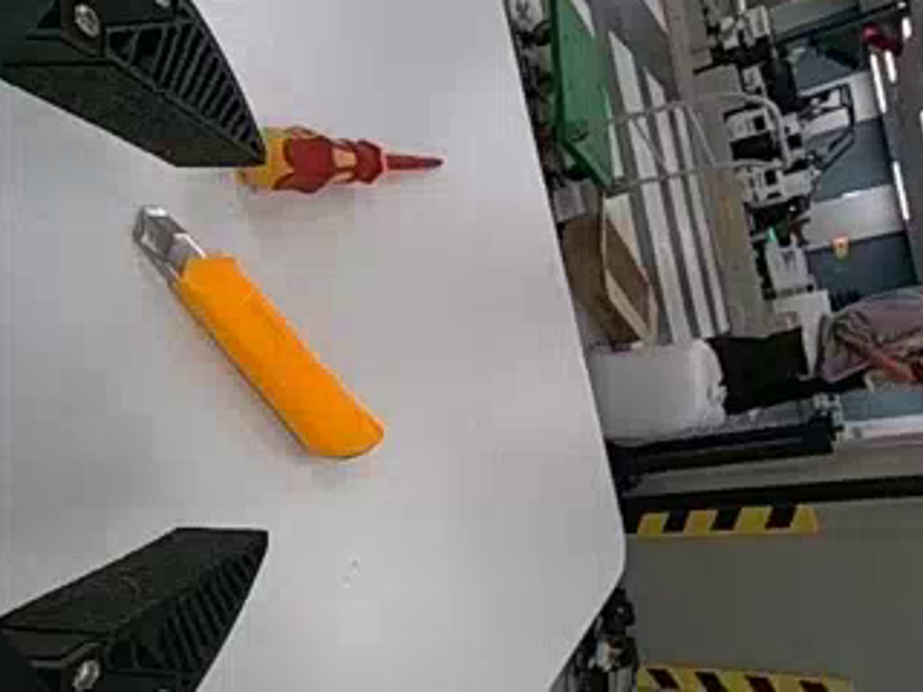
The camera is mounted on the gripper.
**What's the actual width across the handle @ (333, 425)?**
Somewhere near 27mm.

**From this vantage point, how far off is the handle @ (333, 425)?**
Depth: 300mm.

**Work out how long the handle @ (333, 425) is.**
It's 119mm long.

